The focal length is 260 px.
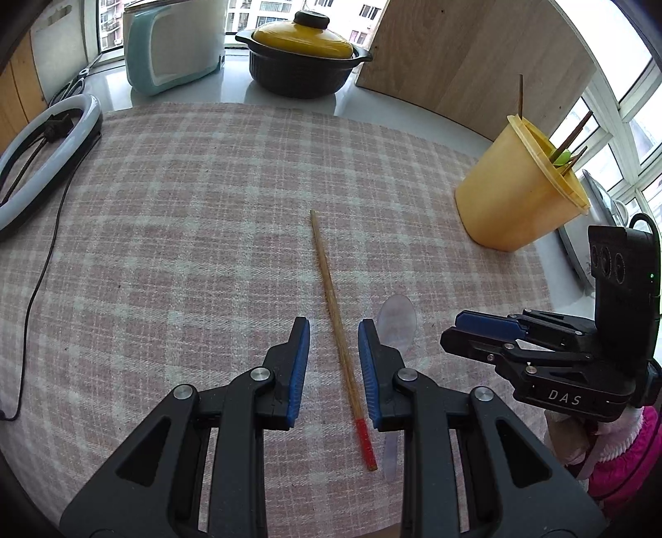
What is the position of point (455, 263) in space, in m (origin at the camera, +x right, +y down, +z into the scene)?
(0.135, 0.002, 0.255)

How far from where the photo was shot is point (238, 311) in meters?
0.173

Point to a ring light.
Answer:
(37, 153)

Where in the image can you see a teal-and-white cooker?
(173, 42)

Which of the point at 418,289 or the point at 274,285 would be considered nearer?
the point at 274,285

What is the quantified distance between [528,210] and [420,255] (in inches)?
5.19

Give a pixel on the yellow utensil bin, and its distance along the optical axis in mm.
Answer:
(517, 194), 202 mm

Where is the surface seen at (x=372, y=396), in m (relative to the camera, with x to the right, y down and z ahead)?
(0.013, 0.043, 0.072)

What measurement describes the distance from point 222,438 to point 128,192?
9.32 inches

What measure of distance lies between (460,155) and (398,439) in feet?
1.366

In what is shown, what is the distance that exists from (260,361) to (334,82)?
351mm

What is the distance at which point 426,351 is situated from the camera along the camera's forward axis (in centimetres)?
20.2

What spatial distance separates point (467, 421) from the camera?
60 mm

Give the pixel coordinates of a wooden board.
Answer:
(476, 54)

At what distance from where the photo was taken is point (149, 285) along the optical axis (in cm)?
15.8

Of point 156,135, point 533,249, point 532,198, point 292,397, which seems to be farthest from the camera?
point 533,249

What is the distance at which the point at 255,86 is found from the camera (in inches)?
11.72

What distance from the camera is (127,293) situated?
149 mm

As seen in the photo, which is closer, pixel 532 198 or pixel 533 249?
pixel 532 198

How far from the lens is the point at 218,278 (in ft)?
0.584

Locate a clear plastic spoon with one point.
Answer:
(396, 321)

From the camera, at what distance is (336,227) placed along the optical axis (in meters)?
0.228

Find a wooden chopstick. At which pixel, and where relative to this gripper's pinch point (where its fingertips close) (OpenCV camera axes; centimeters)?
(332,299), offset (0.1, -0.6, 6.5)
